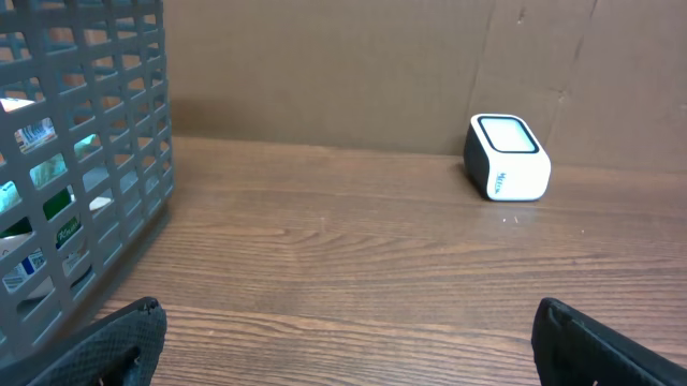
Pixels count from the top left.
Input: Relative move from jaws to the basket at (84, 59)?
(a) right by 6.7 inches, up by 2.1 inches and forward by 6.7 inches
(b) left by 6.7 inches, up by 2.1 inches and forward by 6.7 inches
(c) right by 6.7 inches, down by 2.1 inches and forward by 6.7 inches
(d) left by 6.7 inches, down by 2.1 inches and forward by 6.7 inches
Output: (b)
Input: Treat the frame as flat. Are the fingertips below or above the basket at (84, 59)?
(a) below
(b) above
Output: (a)
